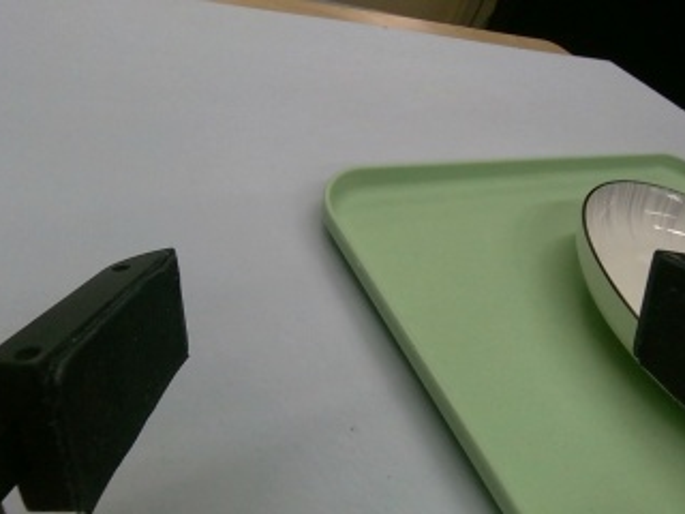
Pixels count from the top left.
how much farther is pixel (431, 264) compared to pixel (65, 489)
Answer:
0.160 m
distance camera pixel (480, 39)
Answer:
0.615 m
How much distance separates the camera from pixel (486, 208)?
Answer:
0.265 m
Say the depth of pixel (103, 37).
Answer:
0.281 m
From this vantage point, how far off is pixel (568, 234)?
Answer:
0.273 m
